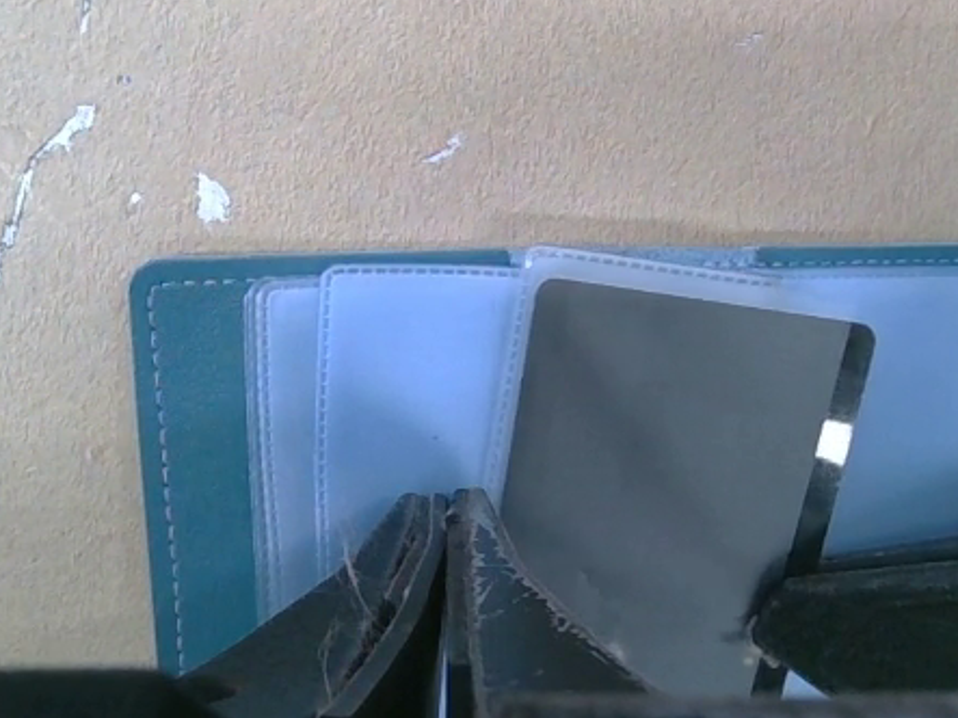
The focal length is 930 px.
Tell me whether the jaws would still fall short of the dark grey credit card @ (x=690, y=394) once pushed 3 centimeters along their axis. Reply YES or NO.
NO.
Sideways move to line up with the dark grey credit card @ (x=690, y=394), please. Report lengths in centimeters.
right by 4.1
